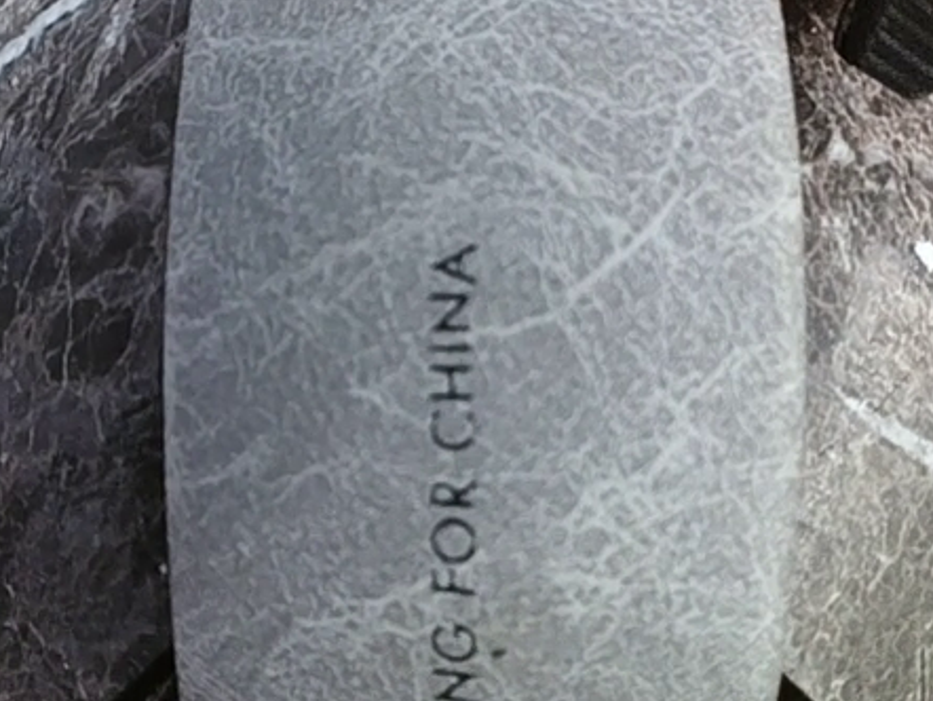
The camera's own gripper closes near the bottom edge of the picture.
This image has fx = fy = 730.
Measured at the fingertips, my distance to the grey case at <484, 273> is 62 millimetres.
